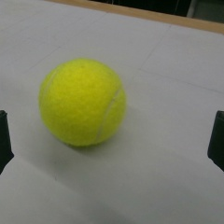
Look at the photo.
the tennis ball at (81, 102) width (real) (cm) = 6.2
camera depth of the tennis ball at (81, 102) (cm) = 12.9
